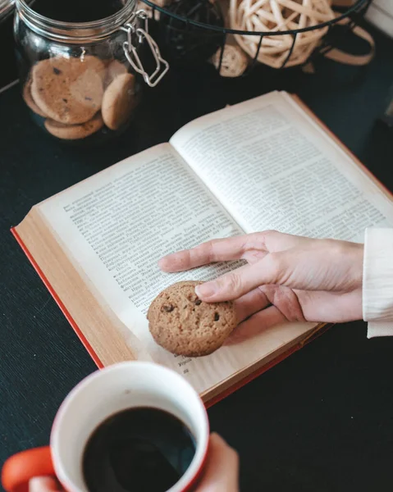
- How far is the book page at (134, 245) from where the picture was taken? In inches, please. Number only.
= 23.8
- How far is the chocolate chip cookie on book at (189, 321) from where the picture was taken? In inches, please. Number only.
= 21.5
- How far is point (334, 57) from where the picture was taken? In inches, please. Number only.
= 30.2
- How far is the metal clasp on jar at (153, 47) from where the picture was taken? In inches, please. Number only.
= 25.1
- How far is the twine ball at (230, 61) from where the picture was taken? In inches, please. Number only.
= 27.5
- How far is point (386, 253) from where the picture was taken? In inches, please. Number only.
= 21.7
